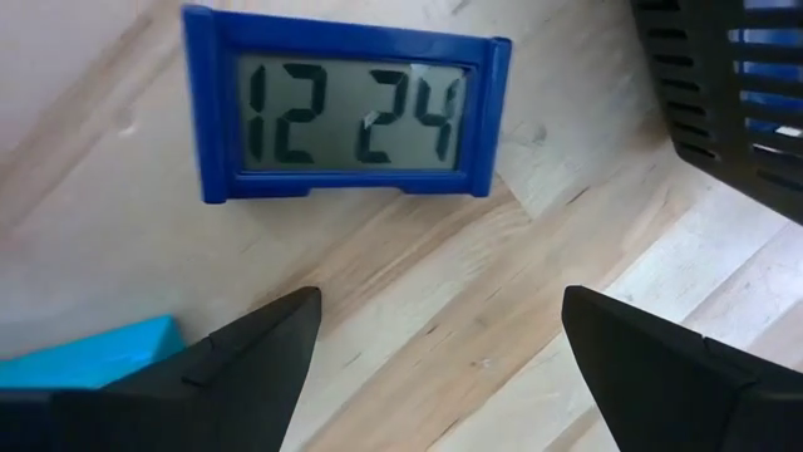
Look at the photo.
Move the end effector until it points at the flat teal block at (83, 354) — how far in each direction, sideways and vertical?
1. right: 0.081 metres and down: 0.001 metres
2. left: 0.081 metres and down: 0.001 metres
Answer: 2
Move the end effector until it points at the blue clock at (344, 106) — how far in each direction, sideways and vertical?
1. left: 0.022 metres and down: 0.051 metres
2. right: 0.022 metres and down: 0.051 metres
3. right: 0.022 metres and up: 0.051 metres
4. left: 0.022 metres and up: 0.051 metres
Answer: 4
